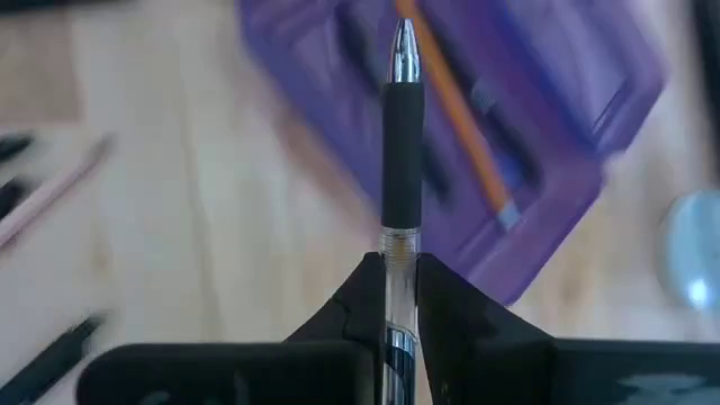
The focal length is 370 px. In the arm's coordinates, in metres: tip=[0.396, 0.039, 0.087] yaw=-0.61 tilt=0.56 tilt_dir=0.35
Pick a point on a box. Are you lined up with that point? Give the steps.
Box: at (585, 169)
Spot straight below the gripper: (318, 254)
Offset right in the picture: about 0.174 m
Offset up in the picture: about 0.056 m
Picture right, in the arm's axes = (cos(yaw), sin(yaw)) = (cos(-0.61), sin(-0.61)) = (0.820, -0.573)
Picture up, in the arm's axes = (-sin(yaw), cos(yaw)) = (0.573, 0.820)
Move = offset right * picture right + offset up * picture up = 0.174 * (0.820, -0.573) + 0.056 * (0.573, 0.820) = (0.175, -0.054) m
Target = tip + move = (0.396, 0.039) + (0.175, -0.054) = (0.571, -0.015) m
Length of the move = sqrt(0.175^2 + (-0.054)^2) = 0.183 m
Lined up (within 0.02 m)? 0.183 >= 0.02, so no
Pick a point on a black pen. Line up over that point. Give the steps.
Black pen: at (402, 146)
Spot straight below the gripper: (318, 254)
Offset right in the picture: about -0.006 m, after correcting for the viewing angle (in raw pixels, the point is right of the landing spot)
Offset up in the picture: about 0.033 m
Picture right, in the arm's axes = (cos(yaw), sin(yaw)) = (cos(-0.61), sin(-0.61)) = (0.820, -0.573)
Picture up, in the arm's axes = (-sin(yaw), cos(yaw)) = (0.573, 0.820)
Move = offset right * picture right + offset up * picture up = -0.006 * (0.820, -0.573) + 0.033 * (0.573, 0.820) = (0.014, 0.030) m
Target = tip + move = (0.396, 0.039) + (0.014, 0.030) = (0.410, 0.069) m
Length of the move = sqrt(0.014^2 + 0.030^2) = 0.033 m
Lined up before the move (within 0.02 m)? 0.033 >= 0.02, so no
